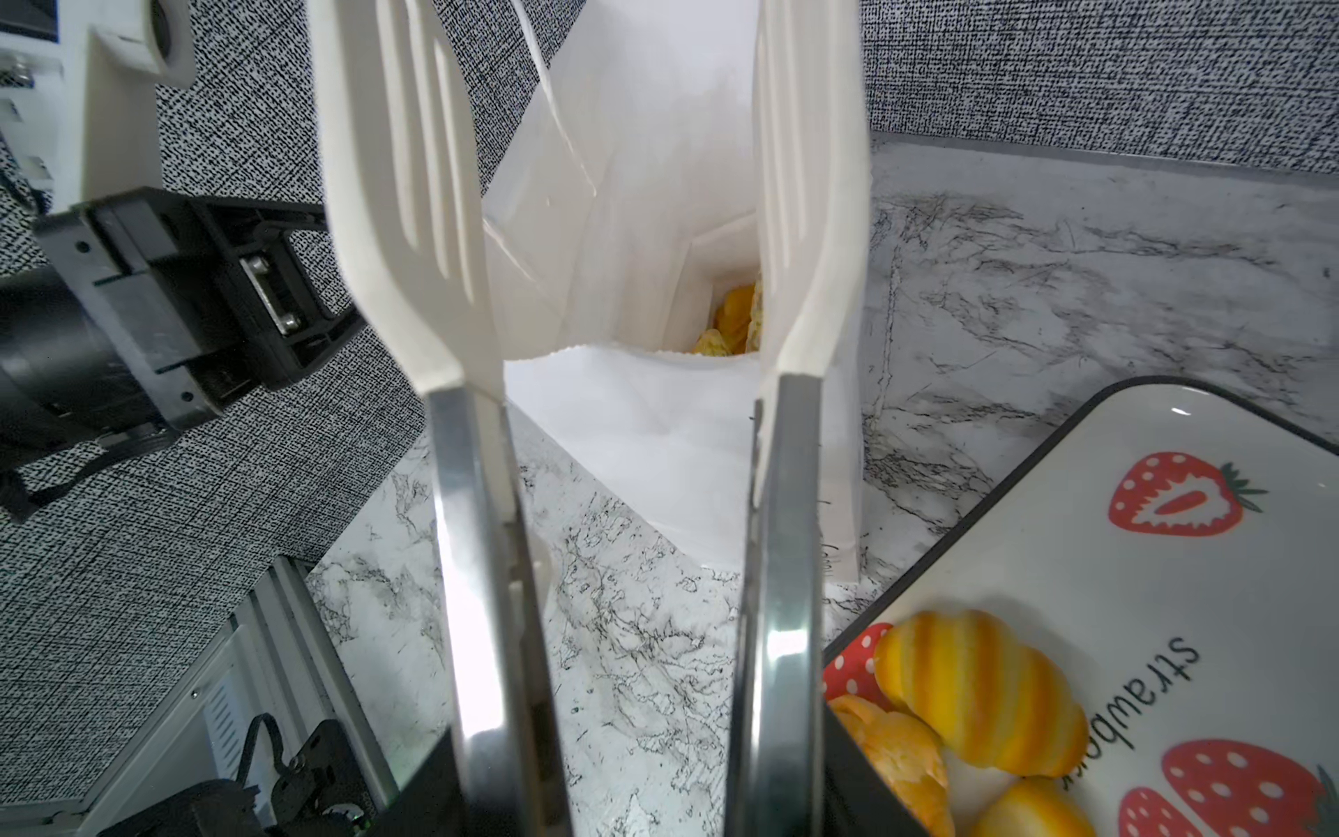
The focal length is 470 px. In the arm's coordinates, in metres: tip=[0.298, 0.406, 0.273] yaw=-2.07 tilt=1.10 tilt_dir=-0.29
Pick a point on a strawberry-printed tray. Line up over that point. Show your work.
Strawberry-printed tray: pixel (1194, 579)
Where the gripper would land: (799, 713)
Gap right in the picture ≈ 0.217 m
Gap up in the picture ≈ 0.053 m
Picture right, in the arm's axes = (cos(yaw), sin(yaw)) = (cos(-2.07), sin(-2.07)) = (-0.479, -0.878)
Picture up, in the arm's axes = (-sin(yaw), cos(yaw)) = (0.878, -0.479)
Move = gap right × picture right + gap up × picture up = 0.217 × (-0.479, -0.878) + 0.053 × (0.878, -0.479) = (-0.057, -0.216) m
Target = tip + move = (0.298, 0.406) + (-0.057, -0.216) = (0.241, 0.190) m
Distance to move = √((-0.057)² + (-0.216)²) = 0.223 m
Lined up already (within 0.02 m)? 0.223 ≥ 0.02, so no
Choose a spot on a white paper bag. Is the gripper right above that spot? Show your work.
White paper bag: pixel (653, 434)
Where the gripper would land: (799, 713)
Gap right in the picture ≈ -0.011 m
Gap up in the picture ≈ 0.073 m
Picture right, in the arm's axes = (cos(yaw), sin(yaw)) = (cos(-2.07), sin(-2.07)) = (-0.479, -0.878)
Picture up, in the arm's axes = (-sin(yaw), cos(yaw)) = (0.878, -0.479)
Move = gap right × picture right + gap up × picture up = -0.011 × (-0.479, -0.878) + 0.073 × (0.878, -0.479) = (0.069, -0.025) m
Target = tip + move = (0.298, 0.406) + (0.069, -0.025) = (0.367, 0.381) m
Distance to move = √(0.069² + (-0.025)²) = 0.073 m
Lined up (within 0.02 m)? 0.073 ≥ 0.02, so no
